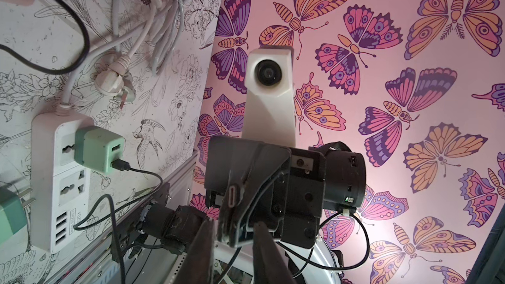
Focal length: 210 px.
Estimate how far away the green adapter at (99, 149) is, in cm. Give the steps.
Physical size ≈ 5.2 cm
Edge pixels: (75, 139), (119, 157)
Apparent size = sqrt((119 - 75)^2 + (157 - 139)^2) = 48 px
Distance from the camera = focal length * physical size / apparent size = 210 * 5.2 / 48 = 22.8 cm
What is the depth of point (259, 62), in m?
0.165
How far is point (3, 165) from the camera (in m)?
0.210
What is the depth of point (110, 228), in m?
0.404
